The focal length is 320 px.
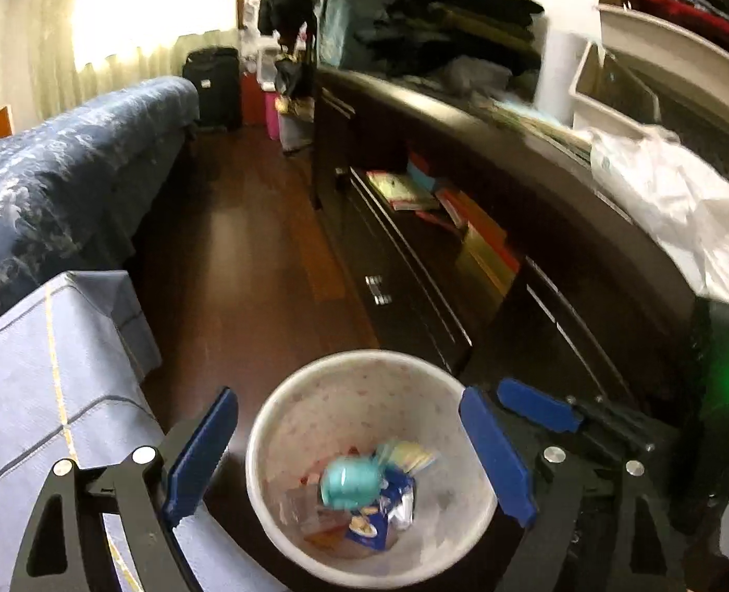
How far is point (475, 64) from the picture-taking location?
1.397 feet

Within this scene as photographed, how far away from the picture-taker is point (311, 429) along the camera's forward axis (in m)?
0.360

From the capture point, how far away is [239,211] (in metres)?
1.302

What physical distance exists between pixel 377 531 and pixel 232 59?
2.802m

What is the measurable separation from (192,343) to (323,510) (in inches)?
24.42

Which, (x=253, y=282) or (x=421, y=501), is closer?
(x=421, y=501)

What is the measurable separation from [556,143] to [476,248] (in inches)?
11.33

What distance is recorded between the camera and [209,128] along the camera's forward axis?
206.3cm

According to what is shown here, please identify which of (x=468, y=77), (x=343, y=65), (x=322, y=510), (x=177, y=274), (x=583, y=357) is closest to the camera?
(x=583, y=357)

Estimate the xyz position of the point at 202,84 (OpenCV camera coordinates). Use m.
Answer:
(-1.188, -1.613, 1.785)

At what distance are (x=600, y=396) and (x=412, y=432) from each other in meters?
0.231

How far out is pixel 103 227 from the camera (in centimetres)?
56.1

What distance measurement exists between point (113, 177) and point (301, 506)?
2.636ft

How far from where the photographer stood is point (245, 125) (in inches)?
88.98

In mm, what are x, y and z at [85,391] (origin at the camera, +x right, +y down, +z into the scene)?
(-196, 67, 153)

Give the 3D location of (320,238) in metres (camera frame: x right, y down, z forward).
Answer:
(-0.169, -0.221, 1.202)

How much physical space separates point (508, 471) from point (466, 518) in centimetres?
22.8

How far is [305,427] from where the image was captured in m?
0.340

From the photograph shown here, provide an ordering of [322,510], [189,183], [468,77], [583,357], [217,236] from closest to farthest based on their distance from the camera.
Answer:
1. [583,357]
2. [322,510]
3. [468,77]
4. [217,236]
5. [189,183]

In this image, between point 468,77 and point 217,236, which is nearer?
point 468,77

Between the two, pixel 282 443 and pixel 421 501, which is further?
pixel 421 501

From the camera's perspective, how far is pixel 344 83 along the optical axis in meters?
0.730

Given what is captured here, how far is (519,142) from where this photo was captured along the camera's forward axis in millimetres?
264
